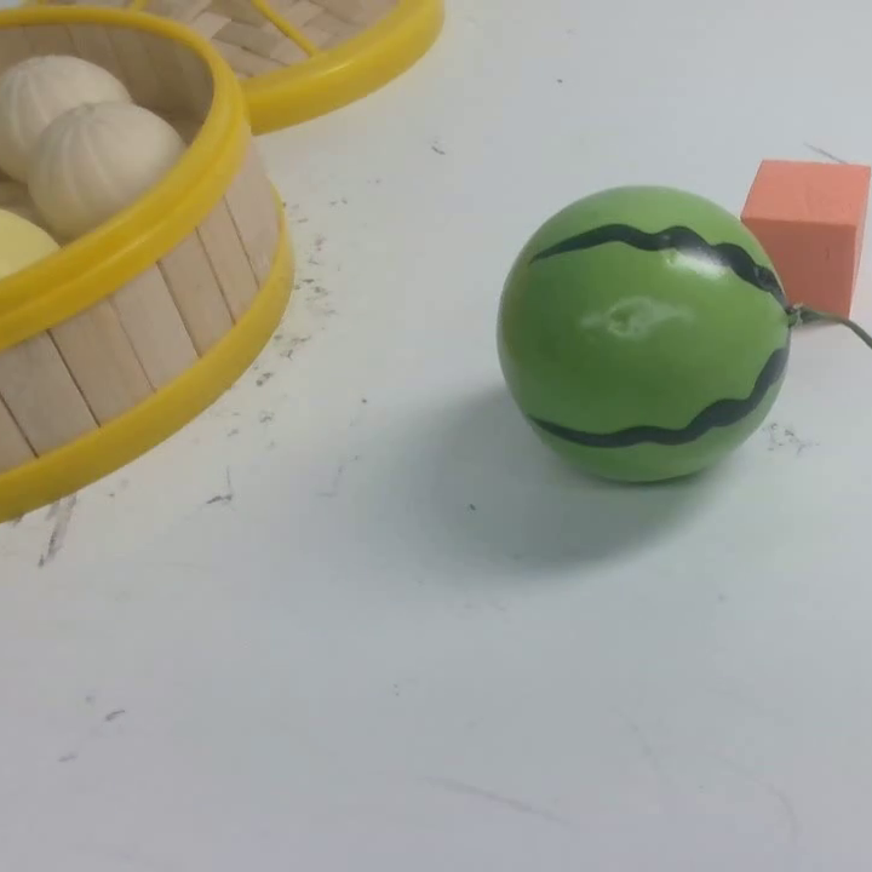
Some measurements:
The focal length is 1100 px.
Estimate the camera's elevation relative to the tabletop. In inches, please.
about 8.5 inches
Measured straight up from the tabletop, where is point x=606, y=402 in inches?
about 1.8 inches
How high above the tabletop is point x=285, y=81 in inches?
about 0.7 inches
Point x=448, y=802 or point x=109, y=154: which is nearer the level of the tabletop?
point x=448, y=802
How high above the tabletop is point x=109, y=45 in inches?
about 2.2 inches
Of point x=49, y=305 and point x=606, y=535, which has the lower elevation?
point x=606, y=535
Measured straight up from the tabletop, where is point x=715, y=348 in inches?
about 2.1 inches
